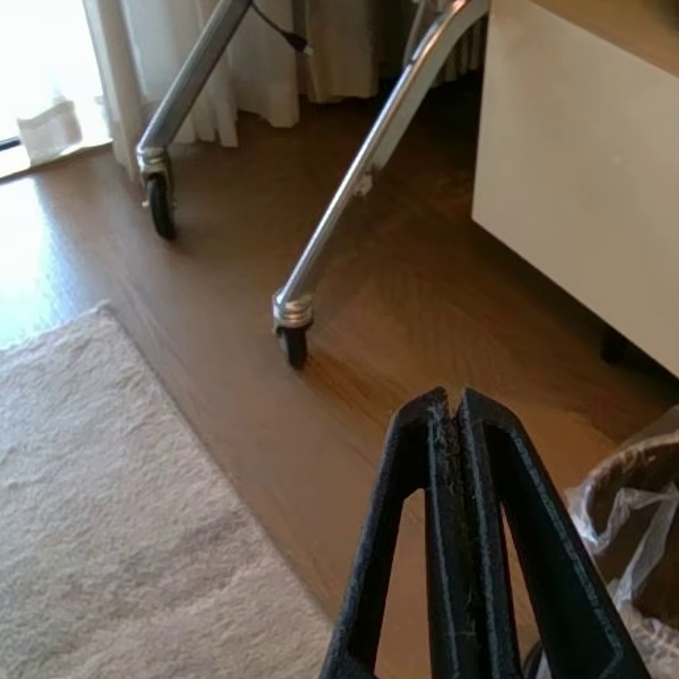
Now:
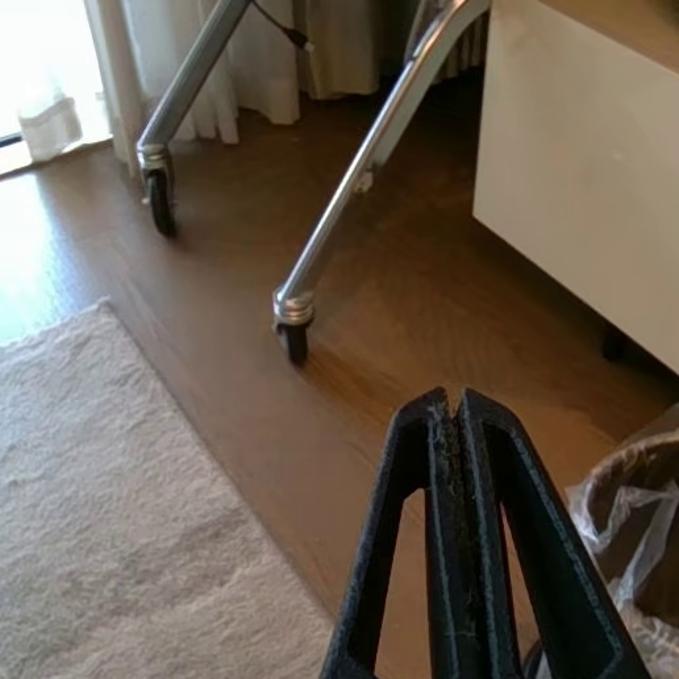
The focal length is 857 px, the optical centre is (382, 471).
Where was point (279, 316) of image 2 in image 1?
[278, 319]
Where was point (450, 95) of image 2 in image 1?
[449, 98]
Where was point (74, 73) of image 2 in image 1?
[73, 77]
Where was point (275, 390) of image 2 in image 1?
[275, 392]
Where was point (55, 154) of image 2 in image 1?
[54, 157]
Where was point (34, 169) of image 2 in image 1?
[33, 172]
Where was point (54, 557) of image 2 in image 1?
[54, 559]
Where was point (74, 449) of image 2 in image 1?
[74, 452]
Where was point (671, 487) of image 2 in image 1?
[670, 489]
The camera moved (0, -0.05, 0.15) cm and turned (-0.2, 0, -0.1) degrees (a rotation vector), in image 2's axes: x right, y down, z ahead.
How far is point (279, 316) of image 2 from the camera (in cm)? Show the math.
In image 1: (278, 319)
Lens distortion: small
With the camera's turn undone = (278, 319) rotated by (0.2, 0, 0.1) degrees = (278, 316)
Shift in x = 278 - 279 = -1 px, too small to triangulate
Depth by eye ≈ 106.6 cm
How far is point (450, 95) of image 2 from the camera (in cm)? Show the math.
In image 1: (449, 98)
Lens distortion: small
With the camera's turn undone = (449, 98) rotated by (0.2, 0, 0.1) degrees = (450, 95)
Shift in x = 450 - 450 = 0 px, too small to triangulate
Depth by eye ≈ 163.2 cm
